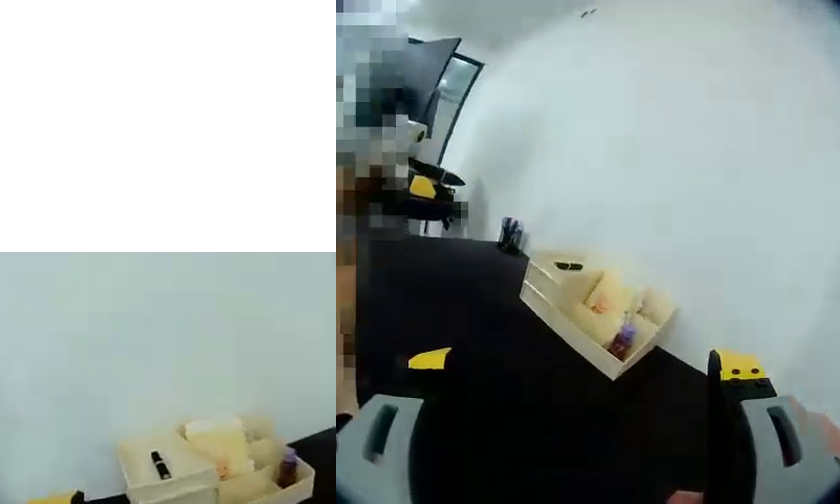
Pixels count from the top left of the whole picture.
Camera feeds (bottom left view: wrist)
What is the Euclidean distance between the dark tube near [159, 465] and the purple-capped cosmetic bottle near [288, 468]? Somewhere around 24.7 centimetres.
which is nearer, the cream organizer near [208, 485] or the purple-capped cosmetic bottle near [288, 468] Pretty sure it's the cream organizer.
What distance is the dark tube near [159, 465] from the camera at? Estimated at 43.1 centimetres.
Is point [291, 474] less than 30 centimetres out from the lens? Reply YES or NO. NO
Which is the closer of the two, point [84, 314] or point [263, 414]? Going with point [84, 314].
